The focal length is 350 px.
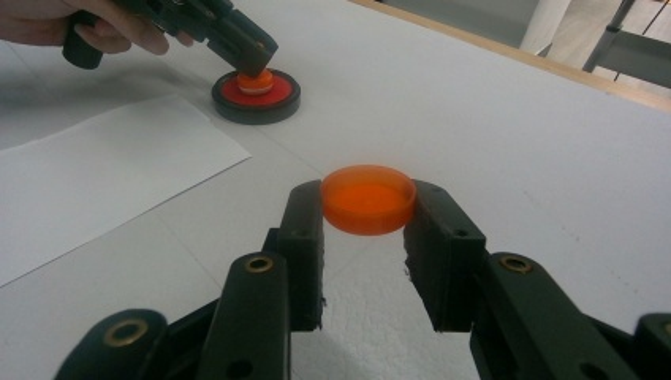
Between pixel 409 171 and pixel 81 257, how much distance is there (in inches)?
7.46

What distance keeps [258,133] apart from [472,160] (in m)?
0.154

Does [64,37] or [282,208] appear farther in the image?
[64,37]

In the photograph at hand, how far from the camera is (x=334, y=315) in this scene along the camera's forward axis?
15.4 centimetres

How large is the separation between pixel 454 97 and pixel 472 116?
0.103 ft

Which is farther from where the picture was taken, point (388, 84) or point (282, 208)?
point (388, 84)

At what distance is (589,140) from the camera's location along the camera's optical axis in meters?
0.273

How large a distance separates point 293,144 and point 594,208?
0.200m

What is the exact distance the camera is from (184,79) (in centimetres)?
29.7

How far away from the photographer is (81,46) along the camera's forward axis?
0.251 meters

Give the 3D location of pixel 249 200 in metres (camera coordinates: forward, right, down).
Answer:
(0.201, -0.050, 0.006)

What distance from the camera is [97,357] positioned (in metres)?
0.050

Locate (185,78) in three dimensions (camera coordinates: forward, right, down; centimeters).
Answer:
(29.9, -13.0, -9.7)

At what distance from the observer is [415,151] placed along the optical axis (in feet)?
0.808

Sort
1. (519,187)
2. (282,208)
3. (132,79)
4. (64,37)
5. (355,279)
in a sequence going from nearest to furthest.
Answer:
(355,279) < (282,208) < (519,187) < (64,37) < (132,79)

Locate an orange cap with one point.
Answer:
(367, 197)

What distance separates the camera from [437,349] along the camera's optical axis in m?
0.146

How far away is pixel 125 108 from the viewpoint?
25.9 centimetres
